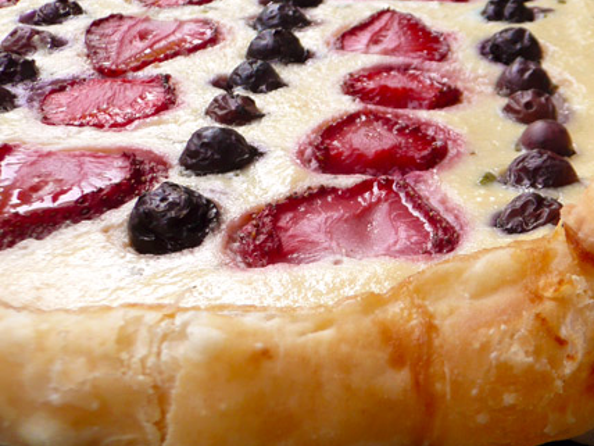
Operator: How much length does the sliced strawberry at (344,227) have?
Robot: Around 3.1 centimeters
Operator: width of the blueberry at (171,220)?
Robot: Around 1.3 centimeters
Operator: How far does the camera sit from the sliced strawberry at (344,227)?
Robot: Around 19.6 centimeters
